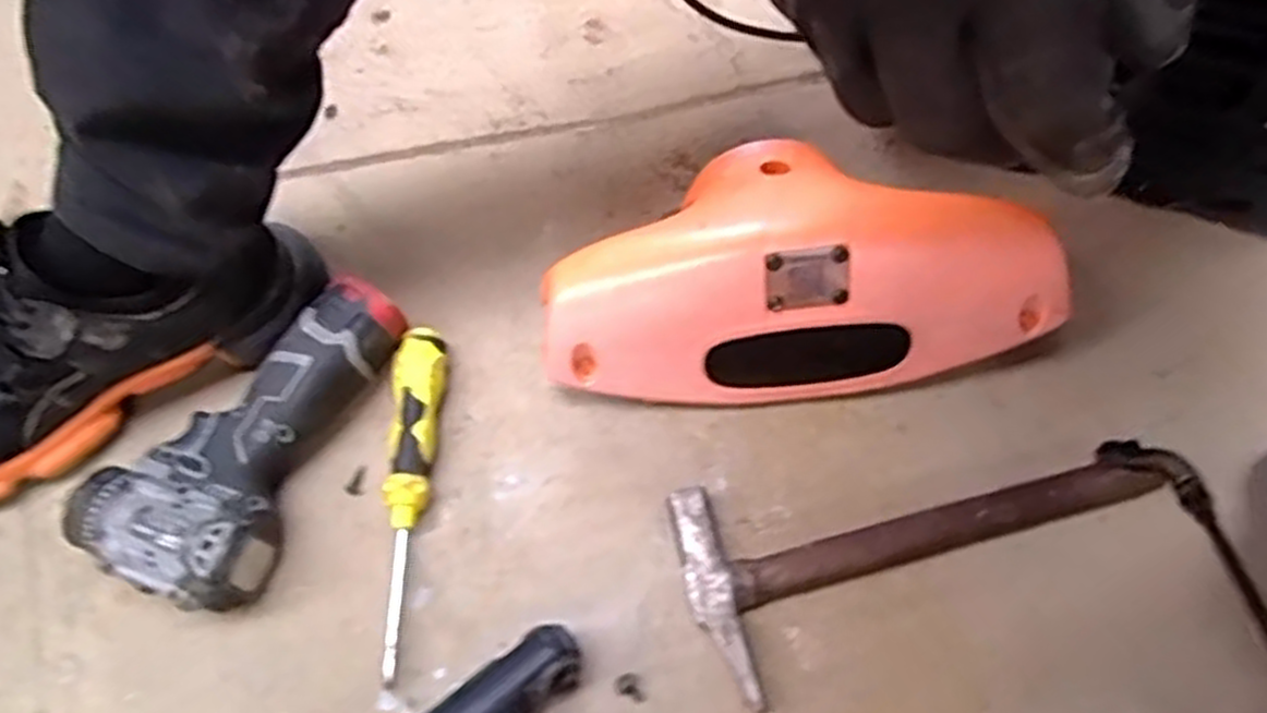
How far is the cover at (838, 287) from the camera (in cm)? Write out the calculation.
Opposite edges: (540, 297), (1065, 253)
Real span parallel to the image plane ≈ 31.5 cm
Span in pixels = sqrt((1065 - 540)^2 + (297 - 253)^2) = 527 px
Focal length ≈ 870 px
Depth = focal length * real span / span in pixels = 870 * 31.5 / 527 = 52.0 cm
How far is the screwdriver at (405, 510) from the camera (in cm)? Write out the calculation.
Opposite edges: (414, 327), (393, 685)
Real span parallel to the image plane ≈ 20.8 cm
Span in pixels = sqrt((414 - 393)^2 + (685 - 327)^2) = 359 px
Depth = focal length * real span / span in pixels = 870 * 20.8 / 359 = 50.4 cm
